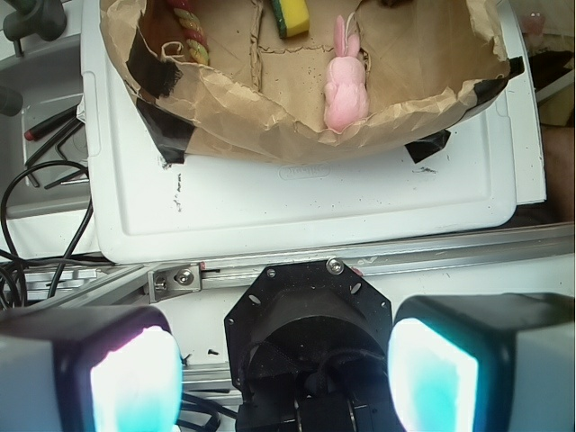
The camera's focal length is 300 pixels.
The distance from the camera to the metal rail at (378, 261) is 28.7 cm.
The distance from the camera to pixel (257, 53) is 28.4 cm.
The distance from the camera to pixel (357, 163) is 28.8 cm.
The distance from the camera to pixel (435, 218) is 28.2 cm.
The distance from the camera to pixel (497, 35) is 16.6 cm.
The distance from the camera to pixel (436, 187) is 28.4 cm.
